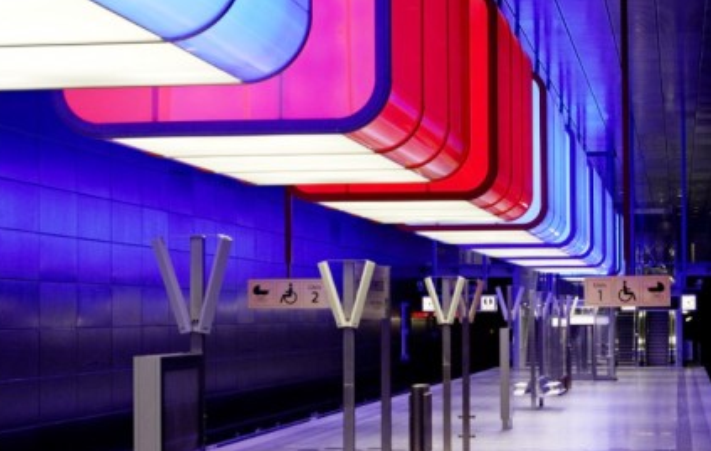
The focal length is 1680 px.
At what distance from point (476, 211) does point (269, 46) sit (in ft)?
38.9

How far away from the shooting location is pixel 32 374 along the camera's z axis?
22167mm

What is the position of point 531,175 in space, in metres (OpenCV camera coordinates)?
(2.38, -0.67, 22.64)

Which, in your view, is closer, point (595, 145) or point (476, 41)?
point (476, 41)

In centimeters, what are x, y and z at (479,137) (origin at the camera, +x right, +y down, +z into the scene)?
(133, -95, 1798)

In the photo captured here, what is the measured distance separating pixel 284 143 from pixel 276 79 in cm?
82

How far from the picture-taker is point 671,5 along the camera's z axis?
2462 cm

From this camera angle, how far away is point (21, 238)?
2177 cm

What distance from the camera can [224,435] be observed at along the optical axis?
32.0 meters

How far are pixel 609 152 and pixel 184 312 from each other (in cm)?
3679

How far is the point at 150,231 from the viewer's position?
27.7 m

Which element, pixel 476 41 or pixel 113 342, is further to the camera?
pixel 113 342

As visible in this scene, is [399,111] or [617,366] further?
[617,366]

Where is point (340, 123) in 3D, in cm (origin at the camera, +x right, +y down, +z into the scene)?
(-11, -71, 1171)

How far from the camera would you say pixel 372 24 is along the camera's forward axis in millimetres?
11540

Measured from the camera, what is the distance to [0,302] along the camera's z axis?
831 inches

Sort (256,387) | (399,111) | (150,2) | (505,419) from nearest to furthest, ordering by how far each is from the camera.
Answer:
(150,2) → (399,111) → (505,419) → (256,387)

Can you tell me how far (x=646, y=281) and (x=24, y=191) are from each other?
9181 millimetres

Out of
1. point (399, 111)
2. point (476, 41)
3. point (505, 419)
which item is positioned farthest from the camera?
point (505, 419)

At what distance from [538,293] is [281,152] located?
1035 inches

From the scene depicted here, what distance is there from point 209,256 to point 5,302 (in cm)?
956

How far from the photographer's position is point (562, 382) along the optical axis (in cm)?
4015

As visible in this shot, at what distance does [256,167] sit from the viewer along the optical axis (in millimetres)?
14309
